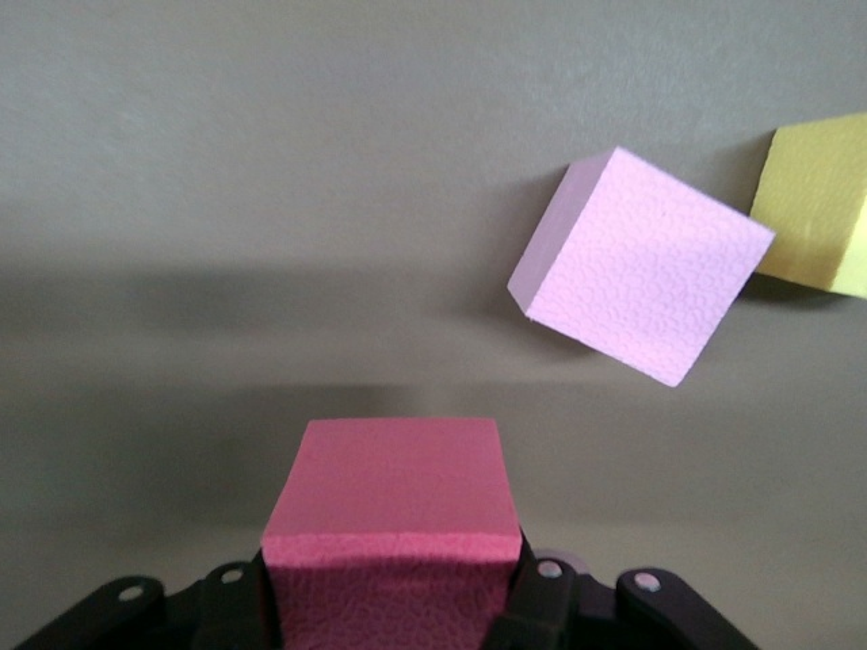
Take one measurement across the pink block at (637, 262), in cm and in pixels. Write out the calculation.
Real span ≈ 5.8 cm
Opposite edges: (592, 346), (681, 183)
Span in the image = √((681 - 592)² + (346 - 183)²) = 186 px
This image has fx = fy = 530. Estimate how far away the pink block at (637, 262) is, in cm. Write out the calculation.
Distance from the camera = focal length × real span / span in the image = 530 × 5.8 / 186 = 16.5 cm
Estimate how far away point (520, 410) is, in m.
0.25
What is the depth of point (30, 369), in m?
0.25
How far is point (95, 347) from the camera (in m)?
0.25
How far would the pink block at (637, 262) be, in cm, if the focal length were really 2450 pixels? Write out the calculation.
Distance from the camera = focal length × real span / span in the image = 2450 × 5.8 / 186 = 76.4 cm
